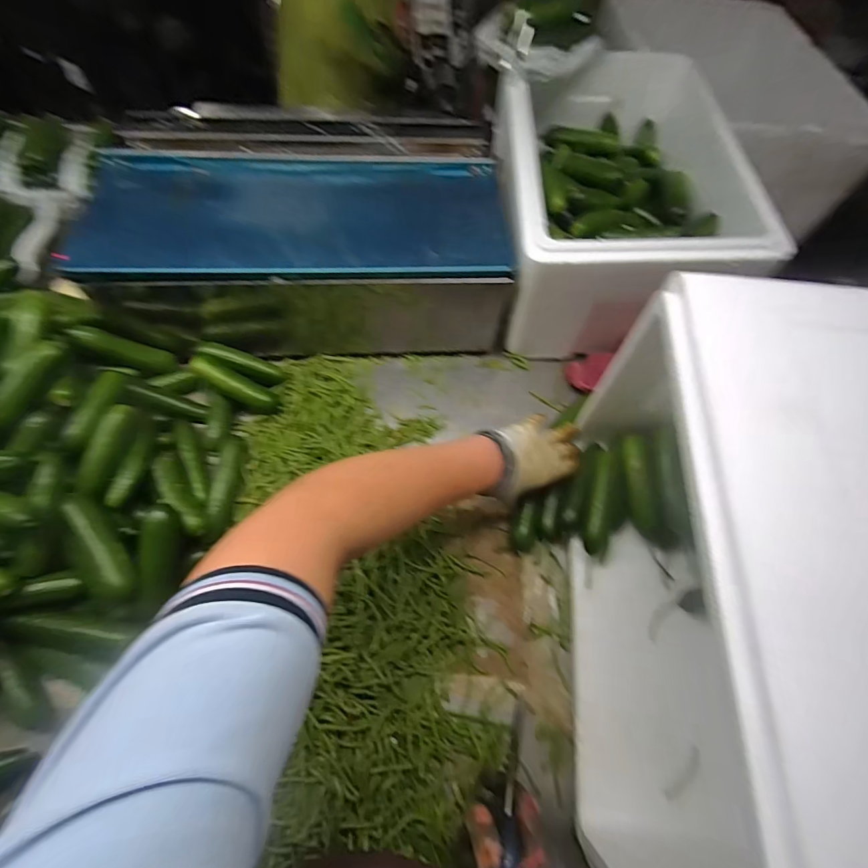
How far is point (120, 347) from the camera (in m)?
0.506
